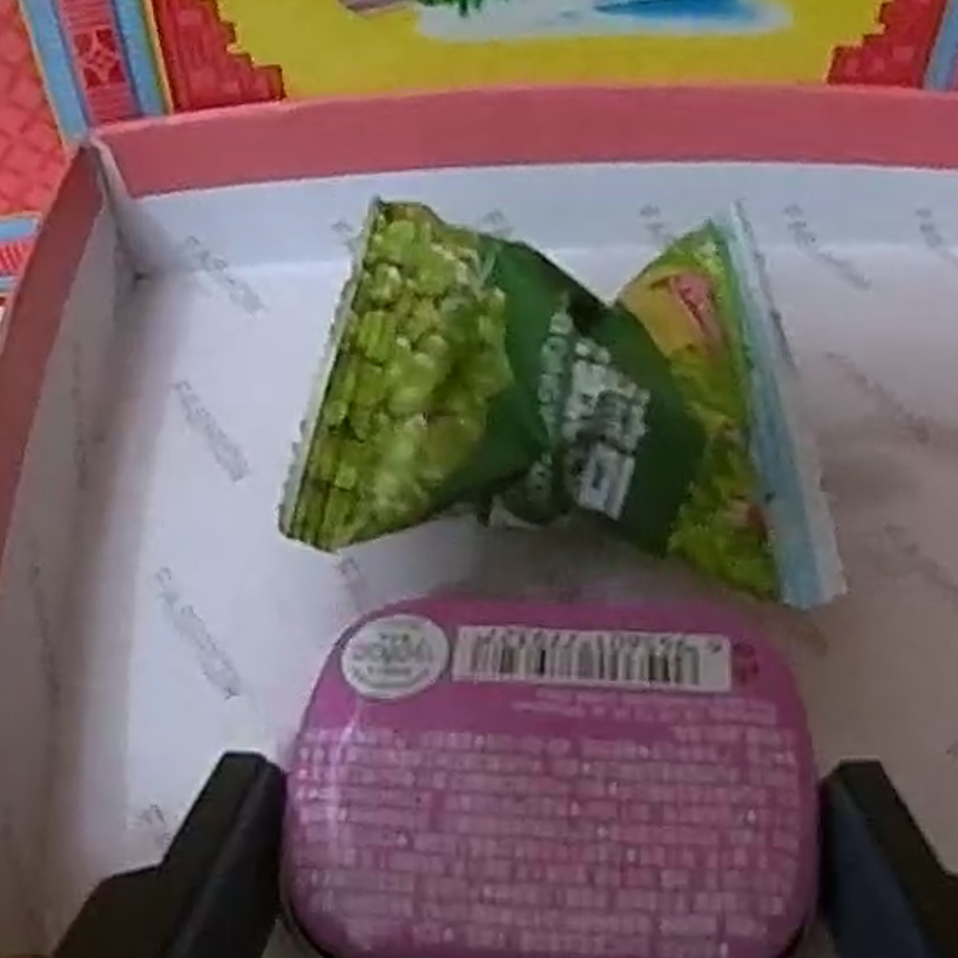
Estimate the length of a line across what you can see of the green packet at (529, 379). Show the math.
Real size ≈ 6.3 cm
Opposite edges: (328, 356), (795, 411)
Apparent size = √((795 - 328)² + (411 - 356)²) = 470 px
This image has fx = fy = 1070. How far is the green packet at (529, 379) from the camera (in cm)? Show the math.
Distance = focal length × real size / apparent size = 1070 × 6.3 / 470 = 14.3 cm
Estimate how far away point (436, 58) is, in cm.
15.8
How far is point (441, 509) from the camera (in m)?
0.14
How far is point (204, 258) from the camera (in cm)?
17.6
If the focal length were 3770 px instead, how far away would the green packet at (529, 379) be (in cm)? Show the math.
Distance = focal length × real size / apparent size = 3770 × 6.3 / 470 = 50.5 cm
